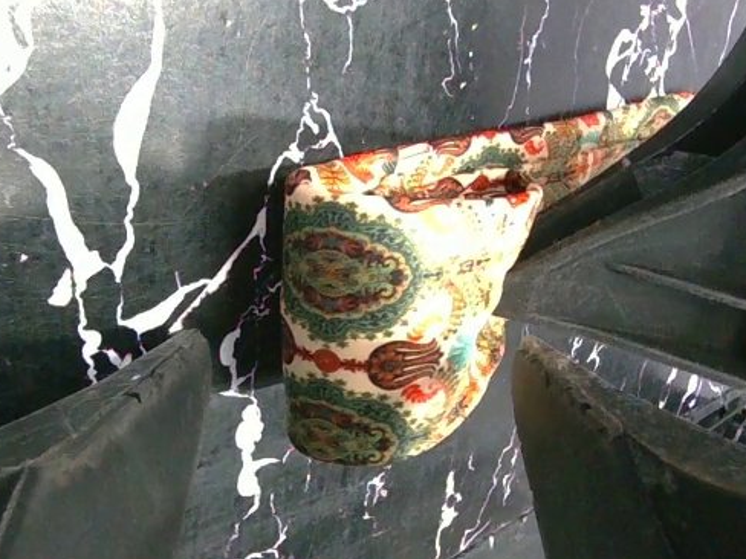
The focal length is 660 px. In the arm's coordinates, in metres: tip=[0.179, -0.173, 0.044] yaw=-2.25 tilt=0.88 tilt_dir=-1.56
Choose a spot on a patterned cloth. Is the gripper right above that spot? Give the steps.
Patterned cloth: at (410, 217)
Going straight down, the gripper lands at: (358, 347)
Gap right in the picture ~ 0.006 m
Gap up in the picture ~ 0.031 m
Picture right, in the arm's axes = (cos(yaw), sin(yaw)) = (cos(-2.25), sin(-2.25)) = (-0.628, -0.778)
Picture up, in the arm's axes = (-sin(yaw), cos(yaw)) = (0.778, -0.628)
Move = gap right * picture right + gap up * picture up = 0.006 * (-0.628, -0.778) + 0.031 * (0.778, -0.628) = (0.020, -0.024) m
Target = tip + move = (0.179, -0.173) + (0.020, -0.024) = (0.199, -0.197) m
Distance to move = sqrt(0.020**2 + (-0.024)**2) = 0.031 m
Lined up (within 0.02 m)? 0.031 >= 0.02, so no
